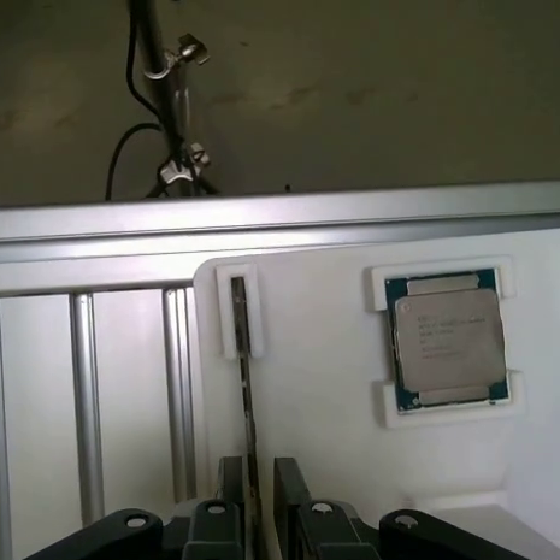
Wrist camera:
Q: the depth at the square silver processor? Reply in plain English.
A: Looks like 182 mm.
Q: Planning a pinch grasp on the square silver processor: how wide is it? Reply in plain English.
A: Around 41 mm across.
